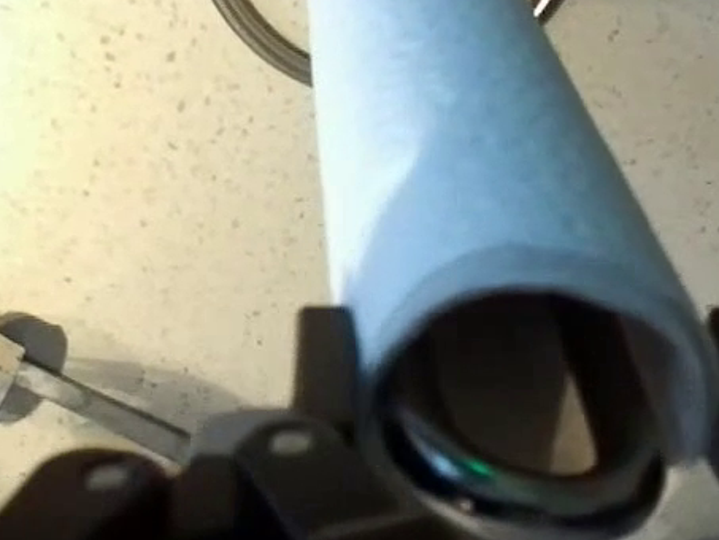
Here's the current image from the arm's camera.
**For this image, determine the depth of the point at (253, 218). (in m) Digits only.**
0.459

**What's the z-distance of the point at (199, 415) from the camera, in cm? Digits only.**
50.7

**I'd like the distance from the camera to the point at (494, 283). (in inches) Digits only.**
5.6

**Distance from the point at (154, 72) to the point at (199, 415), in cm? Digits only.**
15.8

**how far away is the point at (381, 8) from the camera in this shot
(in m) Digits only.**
0.223

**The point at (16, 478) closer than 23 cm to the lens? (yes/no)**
no

